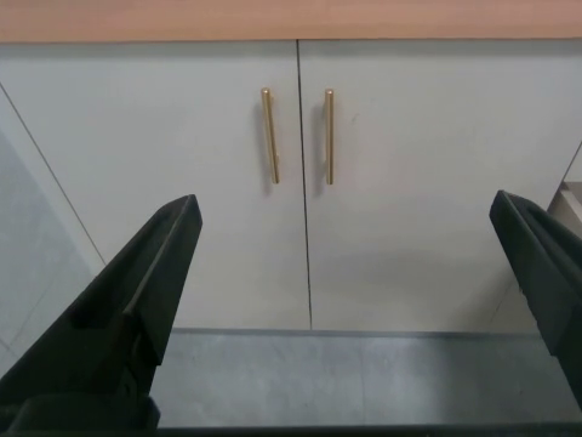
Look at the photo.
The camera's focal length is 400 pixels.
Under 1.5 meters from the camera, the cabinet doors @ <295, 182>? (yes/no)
yes

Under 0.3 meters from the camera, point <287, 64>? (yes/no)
no

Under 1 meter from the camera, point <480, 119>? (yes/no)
yes

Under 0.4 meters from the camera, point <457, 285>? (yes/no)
no

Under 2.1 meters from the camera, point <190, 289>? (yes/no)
yes

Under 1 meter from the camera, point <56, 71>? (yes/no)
yes

